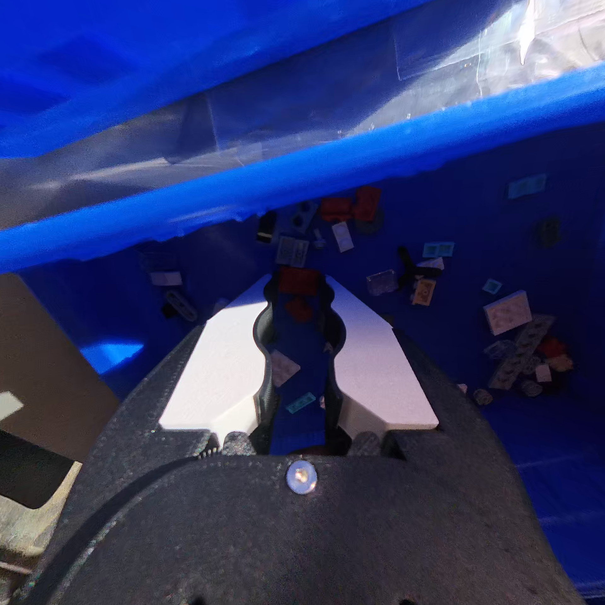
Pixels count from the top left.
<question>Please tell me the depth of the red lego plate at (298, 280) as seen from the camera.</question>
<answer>6 inches</answer>
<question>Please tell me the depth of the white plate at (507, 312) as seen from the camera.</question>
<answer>6 inches</answer>
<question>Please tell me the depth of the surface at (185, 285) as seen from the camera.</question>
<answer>6 inches</answer>
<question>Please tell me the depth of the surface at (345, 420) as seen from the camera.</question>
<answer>3 inches</answer>
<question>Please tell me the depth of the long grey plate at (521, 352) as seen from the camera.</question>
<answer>7 inches</answer>
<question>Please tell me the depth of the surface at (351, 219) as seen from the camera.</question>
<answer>6 inches</answer>
